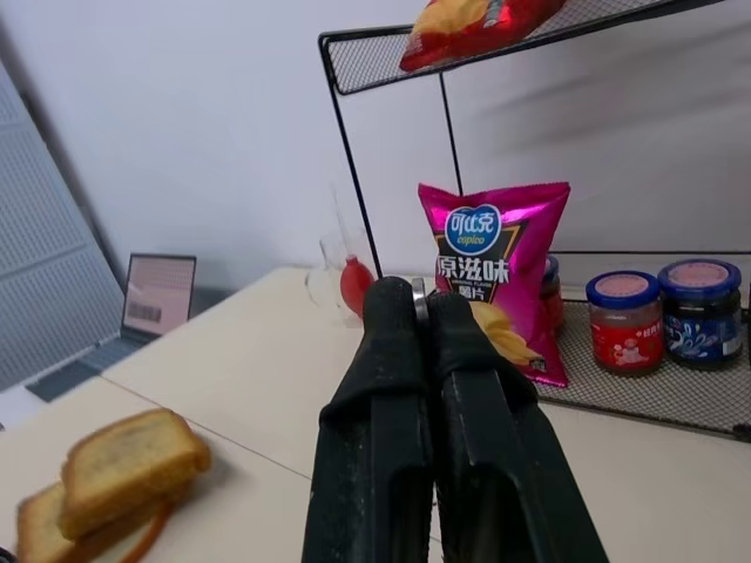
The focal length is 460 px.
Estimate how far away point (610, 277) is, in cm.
44.3
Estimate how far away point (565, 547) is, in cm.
5.4
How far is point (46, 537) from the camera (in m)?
0.39
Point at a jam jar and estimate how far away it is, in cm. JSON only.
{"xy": [624, 298], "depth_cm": 40.4}
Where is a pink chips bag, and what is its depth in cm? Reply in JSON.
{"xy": [494, 235], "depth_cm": 42.2}
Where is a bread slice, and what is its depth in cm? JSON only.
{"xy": [142, 456], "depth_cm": 42.3}
